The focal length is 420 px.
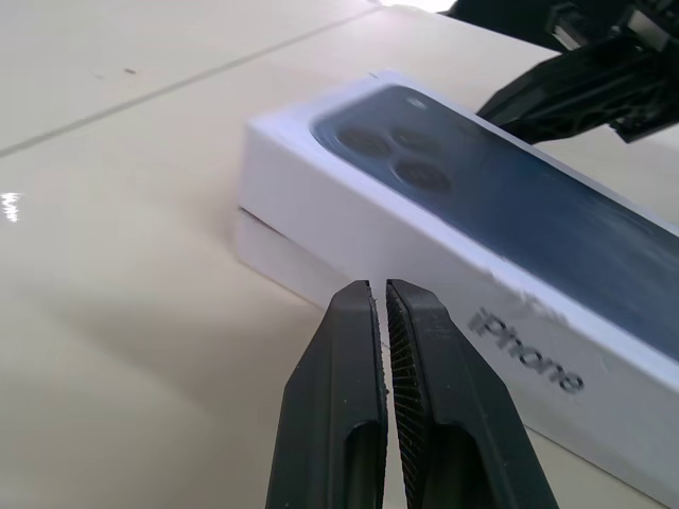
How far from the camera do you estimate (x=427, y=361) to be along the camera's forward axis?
0.066 m

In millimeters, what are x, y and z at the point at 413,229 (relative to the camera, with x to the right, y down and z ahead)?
(18, -7, 100)

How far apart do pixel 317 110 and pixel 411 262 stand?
5.8 centimetres

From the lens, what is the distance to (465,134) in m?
0.144

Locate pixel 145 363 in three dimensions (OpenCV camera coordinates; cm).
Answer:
(-5.5, 3.1, 11.9)

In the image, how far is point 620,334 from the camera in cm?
9.6

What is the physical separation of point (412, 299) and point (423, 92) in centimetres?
10.1

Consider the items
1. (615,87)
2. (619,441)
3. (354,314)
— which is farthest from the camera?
(615,87)

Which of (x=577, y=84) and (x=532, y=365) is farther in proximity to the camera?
(x=577, y=84)

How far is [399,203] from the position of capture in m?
0.104

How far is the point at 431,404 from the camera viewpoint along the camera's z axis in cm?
6.1

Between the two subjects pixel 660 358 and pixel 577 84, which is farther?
pixel 577 84

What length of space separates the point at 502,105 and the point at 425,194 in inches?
3.59

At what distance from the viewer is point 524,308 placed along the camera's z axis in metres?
0.095

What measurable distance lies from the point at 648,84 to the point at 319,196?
0.139 meters

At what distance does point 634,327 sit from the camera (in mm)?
99

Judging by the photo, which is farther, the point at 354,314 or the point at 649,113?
the point at 649,113

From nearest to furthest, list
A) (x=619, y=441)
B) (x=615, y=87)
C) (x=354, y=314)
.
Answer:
(x=354, y=314) < (x=619, y=441) < (x=615, y=87)

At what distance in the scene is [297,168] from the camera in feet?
0.369

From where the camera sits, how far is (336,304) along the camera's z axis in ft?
0.273

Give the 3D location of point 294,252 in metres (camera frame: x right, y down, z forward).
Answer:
(-0.014, -0.001, 0.134)

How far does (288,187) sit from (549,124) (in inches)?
4.57

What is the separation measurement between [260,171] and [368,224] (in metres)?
0.037
